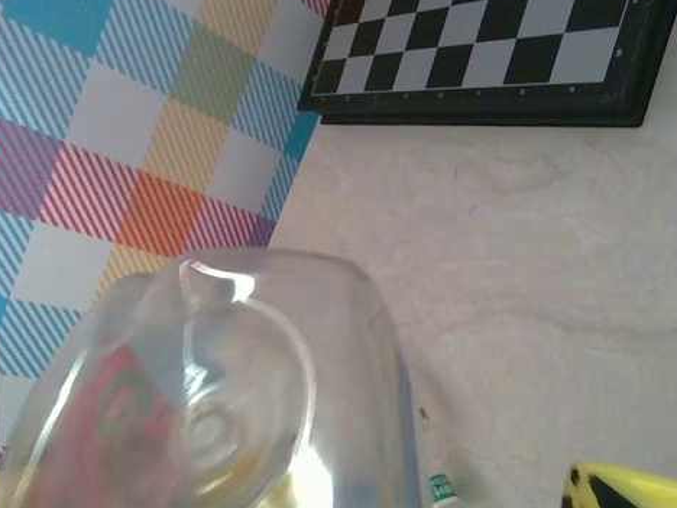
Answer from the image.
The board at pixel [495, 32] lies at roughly 49.5 cm from the camera.
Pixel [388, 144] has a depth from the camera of 60.4 cm.
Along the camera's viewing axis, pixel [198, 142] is 66.5 cm out.
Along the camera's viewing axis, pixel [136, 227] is 64.2 cm out.
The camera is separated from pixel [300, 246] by 65.8 cm.
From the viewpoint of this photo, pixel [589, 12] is 44.2 cm away.
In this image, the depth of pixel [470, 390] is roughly 47.0 cm.
